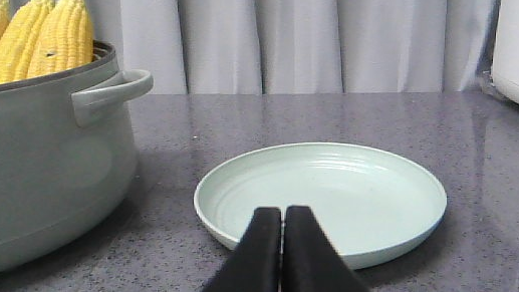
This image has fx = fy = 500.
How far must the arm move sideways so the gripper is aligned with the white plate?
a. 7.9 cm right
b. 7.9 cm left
a
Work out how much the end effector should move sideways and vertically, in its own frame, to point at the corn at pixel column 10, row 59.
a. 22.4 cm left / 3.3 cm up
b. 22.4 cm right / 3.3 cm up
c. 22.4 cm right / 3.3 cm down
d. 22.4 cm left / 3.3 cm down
d
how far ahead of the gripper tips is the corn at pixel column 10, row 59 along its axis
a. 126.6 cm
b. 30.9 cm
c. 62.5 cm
b
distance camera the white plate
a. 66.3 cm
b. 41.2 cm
b
